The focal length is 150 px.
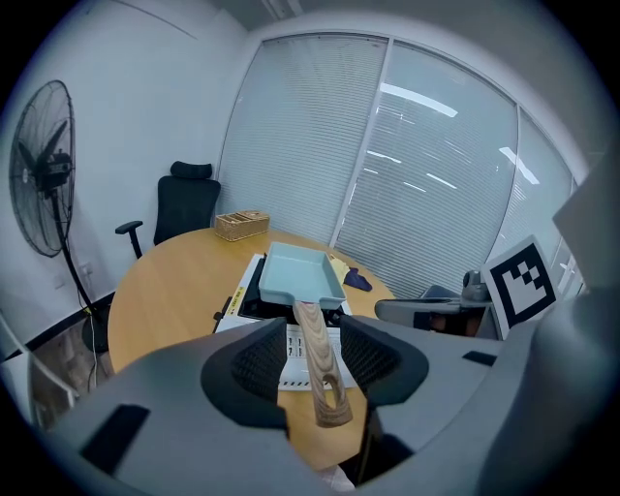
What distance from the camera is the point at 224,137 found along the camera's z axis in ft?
2.93

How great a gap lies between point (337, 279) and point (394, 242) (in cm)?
66.2

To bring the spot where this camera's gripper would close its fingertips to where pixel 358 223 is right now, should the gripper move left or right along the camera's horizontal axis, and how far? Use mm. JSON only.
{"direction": "right", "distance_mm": 272}

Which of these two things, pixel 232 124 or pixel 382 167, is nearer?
pixel 382 167

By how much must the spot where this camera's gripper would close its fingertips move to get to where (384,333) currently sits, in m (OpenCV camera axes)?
(0.029, -0.009, -0.047)

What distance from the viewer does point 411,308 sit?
0.409 ft

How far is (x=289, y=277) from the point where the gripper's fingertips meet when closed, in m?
0.22

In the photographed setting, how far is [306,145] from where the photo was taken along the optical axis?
2.567 feet

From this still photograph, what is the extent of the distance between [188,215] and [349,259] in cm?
114.6

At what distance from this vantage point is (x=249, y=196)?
3.199 feet

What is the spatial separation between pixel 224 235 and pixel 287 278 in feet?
1.53

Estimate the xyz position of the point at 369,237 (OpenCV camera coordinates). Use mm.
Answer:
(347, -52, 837)

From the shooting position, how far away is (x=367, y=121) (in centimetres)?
65.2

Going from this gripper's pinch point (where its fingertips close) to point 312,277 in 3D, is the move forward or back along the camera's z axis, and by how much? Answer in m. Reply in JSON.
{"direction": "forward", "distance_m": 0.235}

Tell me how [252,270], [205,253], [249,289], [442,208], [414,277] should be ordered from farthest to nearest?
[414,277] > [442,208] > [205,253] > [252,270] > [249,289]

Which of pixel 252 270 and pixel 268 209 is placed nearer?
pixel 252 270

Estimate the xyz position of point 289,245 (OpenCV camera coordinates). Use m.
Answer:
(-0.060, -0.002, 0.389)

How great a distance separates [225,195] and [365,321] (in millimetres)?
1273

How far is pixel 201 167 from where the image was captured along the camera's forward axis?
88.6 centimetres

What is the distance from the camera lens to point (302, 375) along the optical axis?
0.17m

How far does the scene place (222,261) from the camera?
18.12 inches

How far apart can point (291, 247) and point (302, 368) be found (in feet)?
0.92

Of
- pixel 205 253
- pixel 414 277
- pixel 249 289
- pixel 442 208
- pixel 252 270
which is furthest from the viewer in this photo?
pixel 414 277

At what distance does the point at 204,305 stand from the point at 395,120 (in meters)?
1.17

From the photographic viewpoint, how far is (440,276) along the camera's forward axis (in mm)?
760

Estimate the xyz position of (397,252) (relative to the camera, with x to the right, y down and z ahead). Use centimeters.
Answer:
(52.1, 3.6, 80.9)
